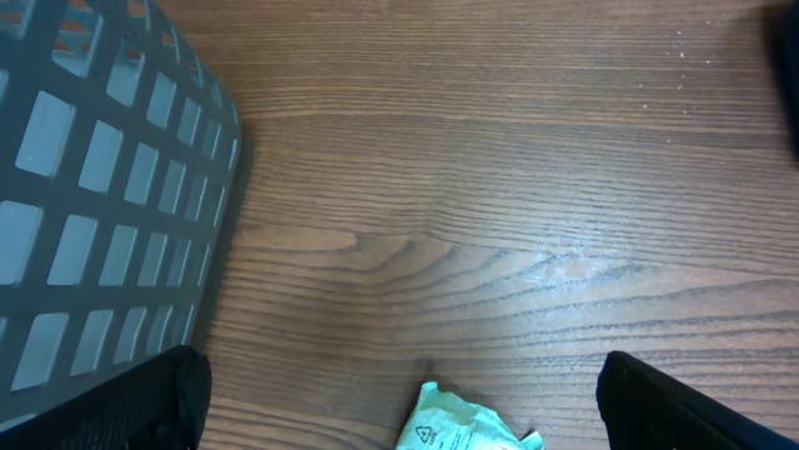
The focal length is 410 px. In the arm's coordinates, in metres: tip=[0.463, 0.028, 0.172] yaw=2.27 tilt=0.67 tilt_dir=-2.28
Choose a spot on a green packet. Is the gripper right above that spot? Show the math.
Green packet: at (451, 424)
Where the gripper would land: (430, 330)
Error right in the image ≈ 0.013 m
Error up in the image ≈ -0.051 m
Image right, in the arm's axes = (cos(yaw), sin(yaw)) = (cos(2.27), sin(2.27)) = (-0.644, 0.765)
Image up, in the arm's axes = (-sin(yaw), cos(yaw)) = (-0.765, -0.644)
Move = error right · image right + error up · image up = 0.013 · (-0.644, 0.765) + (-0.051) · (-0.765, -0.644) = (0.031, 0.043) m
Goal = tip + move = (0.463, 0.028) + (0.031, 0.043) = (0.494, 0.071) m
Distance to move = √(0.031² + 0.043²) = 0.053 m
Lined up (within 0.02 m)? 0.053 ≥ 0.02, so no
